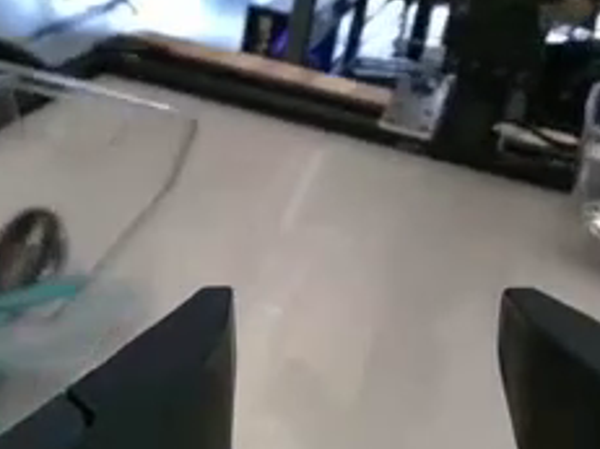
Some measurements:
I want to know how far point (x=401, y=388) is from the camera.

470 millimeters

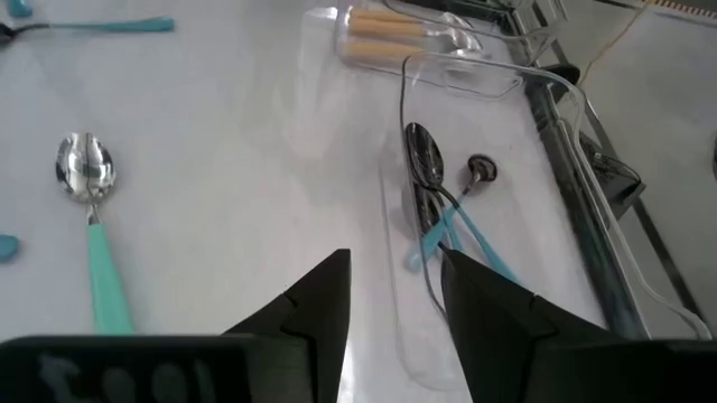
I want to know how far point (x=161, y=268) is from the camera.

267 millimeters

